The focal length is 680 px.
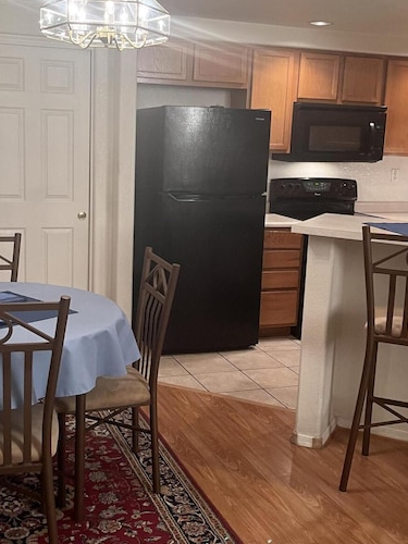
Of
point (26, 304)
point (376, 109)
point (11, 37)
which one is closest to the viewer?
point (26, 304)

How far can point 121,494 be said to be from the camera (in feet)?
9.22

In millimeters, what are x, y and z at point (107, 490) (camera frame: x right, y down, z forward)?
(-405, 909, 2842)

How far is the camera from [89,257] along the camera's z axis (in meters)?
4.60

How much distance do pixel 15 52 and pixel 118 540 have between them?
3044 mm

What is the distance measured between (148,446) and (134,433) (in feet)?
0.42

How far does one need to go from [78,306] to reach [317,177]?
3123mm

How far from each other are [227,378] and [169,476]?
1334 millimetres

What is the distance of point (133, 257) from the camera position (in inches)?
183

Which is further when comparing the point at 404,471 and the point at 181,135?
the point at 181,135

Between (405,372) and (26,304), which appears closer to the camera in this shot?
(26,304)

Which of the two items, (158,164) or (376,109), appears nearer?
(158,164)

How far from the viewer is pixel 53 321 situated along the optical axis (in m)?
2.48

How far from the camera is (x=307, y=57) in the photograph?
504cm

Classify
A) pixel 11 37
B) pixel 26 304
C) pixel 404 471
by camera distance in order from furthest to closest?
pixel 11 37 → pixel 404 471 → pixel 26 304

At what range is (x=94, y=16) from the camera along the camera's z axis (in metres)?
2.37

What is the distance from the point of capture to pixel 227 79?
4815 mm

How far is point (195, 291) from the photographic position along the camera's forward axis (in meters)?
4.53

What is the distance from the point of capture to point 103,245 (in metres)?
4.61

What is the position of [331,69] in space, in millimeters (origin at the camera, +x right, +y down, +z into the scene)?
(951, -1519, 5148)

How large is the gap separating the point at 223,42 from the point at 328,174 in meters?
1.41

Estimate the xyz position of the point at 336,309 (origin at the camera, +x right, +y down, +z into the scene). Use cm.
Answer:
(65, 18, 338)

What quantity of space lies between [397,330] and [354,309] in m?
0.55
